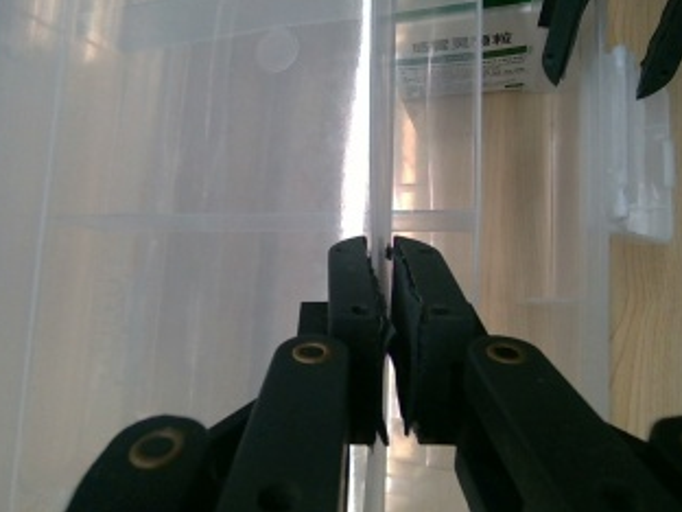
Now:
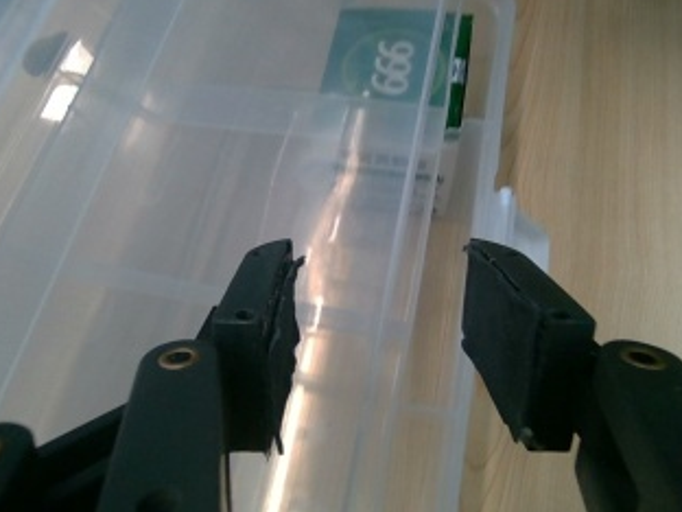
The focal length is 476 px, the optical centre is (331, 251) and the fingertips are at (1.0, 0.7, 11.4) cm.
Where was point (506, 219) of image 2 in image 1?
[624, 82]
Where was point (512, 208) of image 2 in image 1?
[629, 68]
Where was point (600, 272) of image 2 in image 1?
out of view
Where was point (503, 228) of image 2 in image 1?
[623, 92]
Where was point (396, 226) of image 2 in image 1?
[474, 113]
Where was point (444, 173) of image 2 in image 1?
[529, 41]
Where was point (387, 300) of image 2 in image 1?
[480, 195]
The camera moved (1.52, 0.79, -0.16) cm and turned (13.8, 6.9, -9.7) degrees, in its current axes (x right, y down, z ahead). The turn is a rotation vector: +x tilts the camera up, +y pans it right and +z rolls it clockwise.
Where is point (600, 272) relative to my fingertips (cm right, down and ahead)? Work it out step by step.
Match in image 1: out of view, so can't triangulate
Depth ~ 27.1 cm
Right of the camera = (x - centre x) * depth / focal length = (600 - 331) * 27.1 / 476 = 15.3 cm
Down from the camera = (y - centre y) * depth / focal length = (272 - 251) * 27.1 / 476 = 1.2 cm
From the fingertips = (right, down, depth) - fingertips = (15.3, 1.2, 27.1) - (1.0, 0.7, 11.4) = (14.3, 0.5, 15.7) cm
If I closed now, would that point be between the fingertips? no
